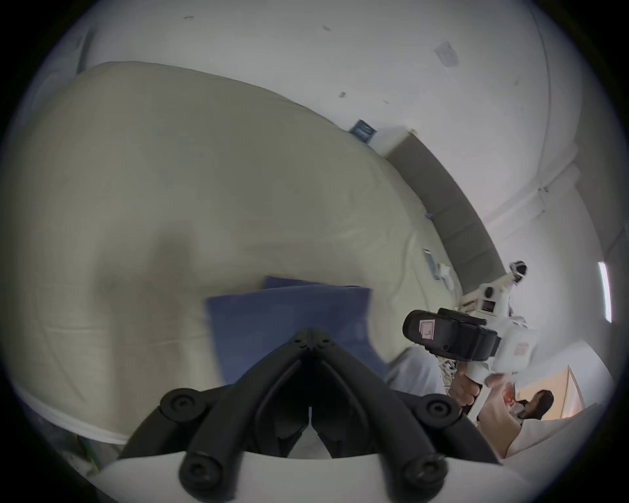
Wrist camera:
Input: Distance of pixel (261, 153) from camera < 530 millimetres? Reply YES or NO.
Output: YES.
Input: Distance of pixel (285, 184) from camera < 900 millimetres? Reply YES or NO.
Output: YES.
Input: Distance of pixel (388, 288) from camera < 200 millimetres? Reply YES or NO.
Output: NO.
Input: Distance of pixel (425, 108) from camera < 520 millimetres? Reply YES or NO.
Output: NO.
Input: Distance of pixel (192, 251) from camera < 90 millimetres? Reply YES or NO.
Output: NO.
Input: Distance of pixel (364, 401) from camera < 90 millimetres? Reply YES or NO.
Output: YES.
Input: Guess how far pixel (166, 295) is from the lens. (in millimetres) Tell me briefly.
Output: The distance between the lens and pixel (166, 295) is 155 millimetres.
